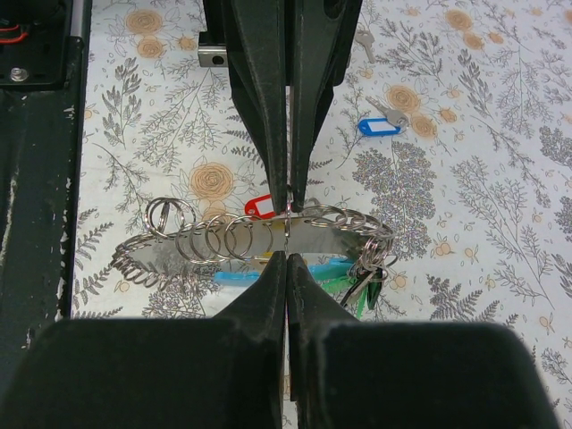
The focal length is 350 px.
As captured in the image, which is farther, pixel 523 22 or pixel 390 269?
pixel 523 22

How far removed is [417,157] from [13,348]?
1.260ft

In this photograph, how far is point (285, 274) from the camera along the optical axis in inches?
4.62

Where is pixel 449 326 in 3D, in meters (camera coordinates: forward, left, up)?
(0.034, -0.016, -0.011)

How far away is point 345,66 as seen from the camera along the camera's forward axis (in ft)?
0.590

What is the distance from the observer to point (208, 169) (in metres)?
0.324

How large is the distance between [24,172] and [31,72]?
4.09 inches

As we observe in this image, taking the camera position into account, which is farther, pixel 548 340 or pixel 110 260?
pixel 548 340

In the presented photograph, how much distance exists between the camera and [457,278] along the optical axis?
0.318 meters

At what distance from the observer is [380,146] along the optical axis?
0.364 meters

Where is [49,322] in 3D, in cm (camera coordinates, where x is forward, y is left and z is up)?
(25.5, 17.7, -7.6)

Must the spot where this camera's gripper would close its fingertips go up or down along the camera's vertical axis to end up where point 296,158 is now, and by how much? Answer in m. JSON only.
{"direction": "up", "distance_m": 0.042}

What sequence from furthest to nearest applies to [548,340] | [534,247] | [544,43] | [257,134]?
[544,43] > [534,247] > [548,340] > [257,134]

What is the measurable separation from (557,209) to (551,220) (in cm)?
1.7

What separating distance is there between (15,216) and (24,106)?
11.1 centimetres

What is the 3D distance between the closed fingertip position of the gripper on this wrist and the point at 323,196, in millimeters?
188

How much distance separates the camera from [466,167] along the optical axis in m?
0.370

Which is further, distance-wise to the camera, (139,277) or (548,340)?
(548,340)

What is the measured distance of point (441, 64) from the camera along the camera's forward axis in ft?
1.399

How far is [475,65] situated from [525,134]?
10.8 centimetres

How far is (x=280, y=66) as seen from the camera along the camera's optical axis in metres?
0.130

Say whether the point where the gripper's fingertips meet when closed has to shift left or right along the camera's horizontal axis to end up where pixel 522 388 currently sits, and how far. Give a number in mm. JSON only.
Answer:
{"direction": "right", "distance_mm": 21}

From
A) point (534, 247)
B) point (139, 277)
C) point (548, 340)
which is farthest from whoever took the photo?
point (534, 247)

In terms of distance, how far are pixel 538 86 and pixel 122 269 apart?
1.700 ft

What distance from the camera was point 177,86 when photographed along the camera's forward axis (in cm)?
35.5

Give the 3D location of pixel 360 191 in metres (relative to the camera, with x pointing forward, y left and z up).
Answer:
(0.339, -0.069, 0.026)

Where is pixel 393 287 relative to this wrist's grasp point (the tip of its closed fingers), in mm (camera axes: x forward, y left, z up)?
(157, -92, -42)
